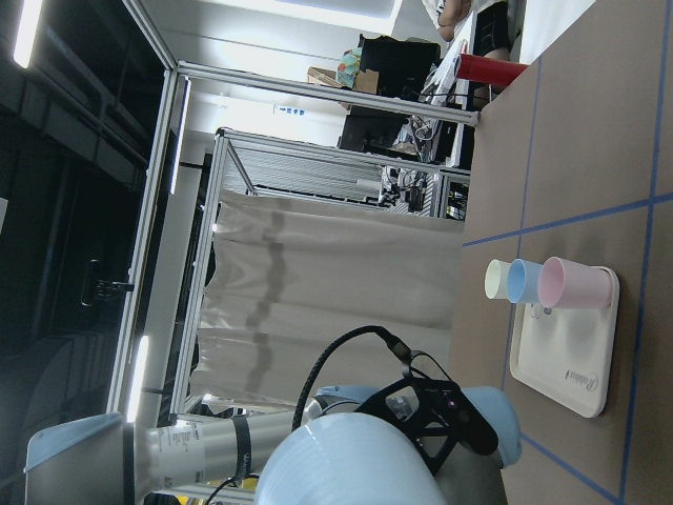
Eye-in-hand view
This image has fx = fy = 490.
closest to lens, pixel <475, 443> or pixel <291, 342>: pixel <475, 443>
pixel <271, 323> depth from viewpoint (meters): 1.97
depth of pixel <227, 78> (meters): 1.42
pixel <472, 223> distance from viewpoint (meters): 1.38
